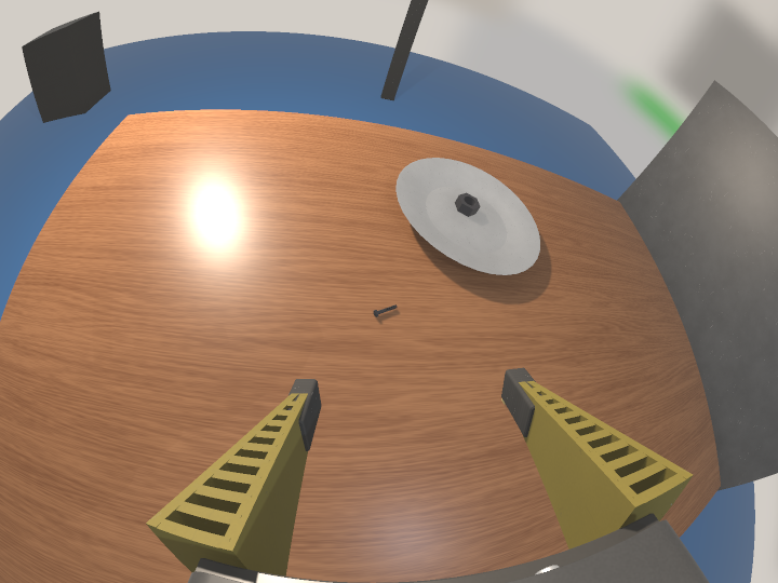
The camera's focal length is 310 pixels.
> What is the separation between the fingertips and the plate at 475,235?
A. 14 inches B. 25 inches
A. 14 inches
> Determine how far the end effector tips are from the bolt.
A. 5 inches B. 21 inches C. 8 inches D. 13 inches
C. 8 inches
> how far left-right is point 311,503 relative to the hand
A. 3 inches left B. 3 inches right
A. 3 inches left
